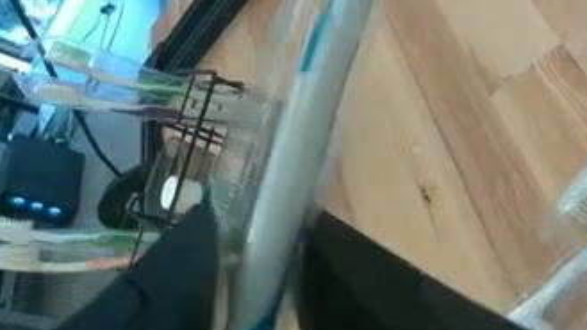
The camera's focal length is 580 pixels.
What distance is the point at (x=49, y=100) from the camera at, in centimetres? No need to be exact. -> About 38 cm
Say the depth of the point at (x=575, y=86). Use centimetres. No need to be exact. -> About 29 cm
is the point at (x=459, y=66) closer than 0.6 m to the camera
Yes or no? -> Yes
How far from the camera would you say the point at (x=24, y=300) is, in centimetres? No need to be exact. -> About 363 cm
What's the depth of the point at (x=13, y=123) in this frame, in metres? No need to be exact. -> About 3.95 m
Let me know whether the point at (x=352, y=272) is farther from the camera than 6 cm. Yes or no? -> Yes
